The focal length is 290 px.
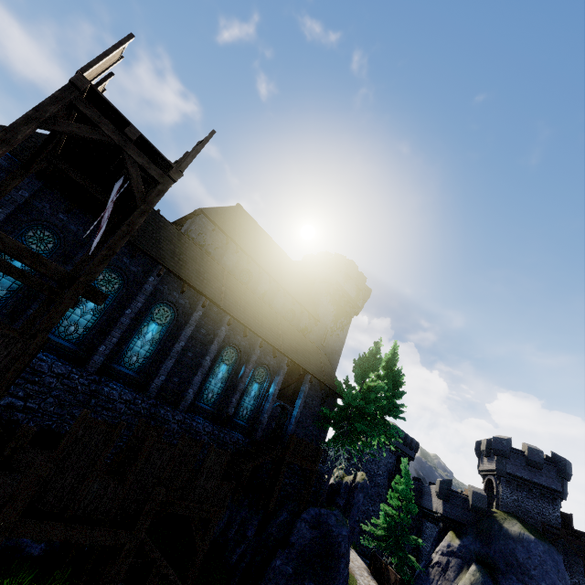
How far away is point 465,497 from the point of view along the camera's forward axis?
29.9 m

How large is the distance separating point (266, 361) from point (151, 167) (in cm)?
1488

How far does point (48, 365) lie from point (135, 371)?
359cm

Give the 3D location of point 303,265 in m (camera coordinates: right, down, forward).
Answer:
(1.26, -3.24, 35.19)

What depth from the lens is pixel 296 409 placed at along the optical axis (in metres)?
22.1

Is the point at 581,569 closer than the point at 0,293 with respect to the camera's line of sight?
No

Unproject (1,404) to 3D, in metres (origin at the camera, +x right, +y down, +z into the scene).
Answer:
(-10.43, 4.01, 10.48)

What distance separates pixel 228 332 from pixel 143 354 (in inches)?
202

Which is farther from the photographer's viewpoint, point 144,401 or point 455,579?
point 455,579

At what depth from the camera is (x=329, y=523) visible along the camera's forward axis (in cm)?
1728

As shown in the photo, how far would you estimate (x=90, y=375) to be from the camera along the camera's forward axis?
42.7 feet

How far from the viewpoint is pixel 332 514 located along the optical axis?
1772 cm

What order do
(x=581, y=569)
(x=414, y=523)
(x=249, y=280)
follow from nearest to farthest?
(x=249, y=280) < (x=581, y=569) < (x=414, y=523)

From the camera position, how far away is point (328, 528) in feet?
56.2

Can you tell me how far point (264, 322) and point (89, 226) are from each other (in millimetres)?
11880

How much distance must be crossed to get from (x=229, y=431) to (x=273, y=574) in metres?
7.84

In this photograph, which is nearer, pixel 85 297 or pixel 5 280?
pixel 85 297

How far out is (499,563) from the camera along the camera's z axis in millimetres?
24703

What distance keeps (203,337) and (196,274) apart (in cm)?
374

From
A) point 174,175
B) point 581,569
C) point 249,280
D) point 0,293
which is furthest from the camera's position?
point 581,569

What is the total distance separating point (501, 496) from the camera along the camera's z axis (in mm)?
29453

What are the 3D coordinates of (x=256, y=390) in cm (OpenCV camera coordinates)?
(-246, 669, 1992)

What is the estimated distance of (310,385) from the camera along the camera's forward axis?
939 inches
